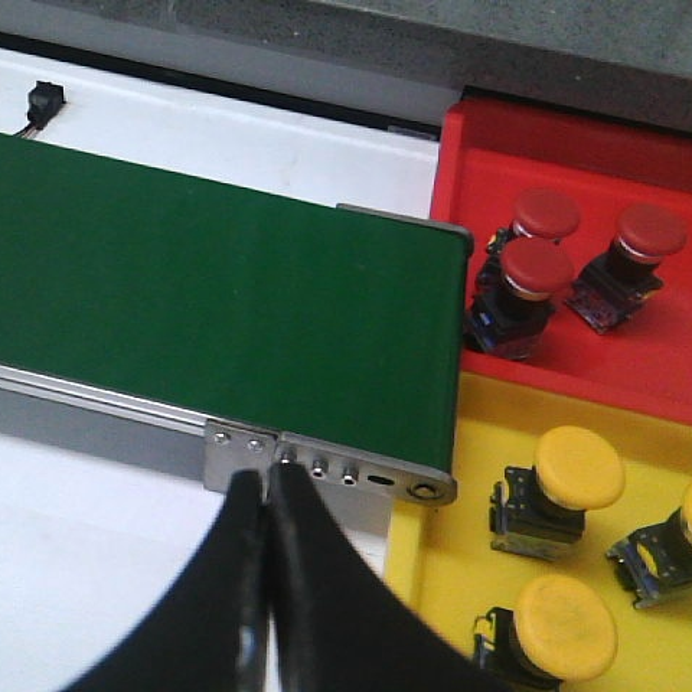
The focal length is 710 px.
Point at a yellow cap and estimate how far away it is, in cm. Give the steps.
Location: (562, 623)
Edge pixels: (532, 662), (598, 595)
Span in the image = sqrt((598 - 532)**2 + (662 - 595)**2) = 94 px
True span ~ 3.7 cm
Depth = focal length * true span / span in the image = 710 * 3.7 / 94 = 27.9 cm
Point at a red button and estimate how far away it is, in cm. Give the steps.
Location: (547, 212)
Edge pixels: (515, 213), (578, 213)
Span in the image = 578 - 515 = 63 px
True span ~ 3.5 cm
Depth = focal length * true span / span in the image = 710 * 3.5 / 63 = 39.4 cm
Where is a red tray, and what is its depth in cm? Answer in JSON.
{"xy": [659, 366], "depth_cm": 43.3}
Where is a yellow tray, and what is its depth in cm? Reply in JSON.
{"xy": [444, 570], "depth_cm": 34.9}
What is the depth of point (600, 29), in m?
0.490
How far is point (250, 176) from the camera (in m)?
0.522
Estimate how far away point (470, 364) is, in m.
0.388
